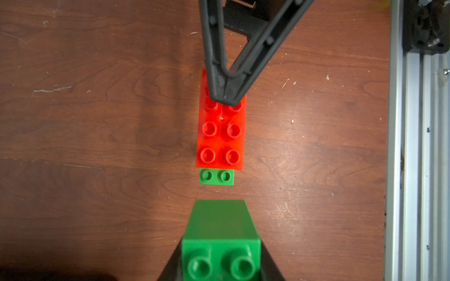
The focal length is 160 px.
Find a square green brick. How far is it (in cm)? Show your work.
Location: (221, 242)
Edge pixels: (181, 240), (260, 240)
Span in the image = 260 − 181 = 79 px
Actual span ≈ 3.3 cm
Depth = focal length × actual span ÷ span in the image = 160 × 3.3 ÷ 79 = 6.7 cm
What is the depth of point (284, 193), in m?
0.24
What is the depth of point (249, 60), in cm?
7.4
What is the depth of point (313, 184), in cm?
24.8
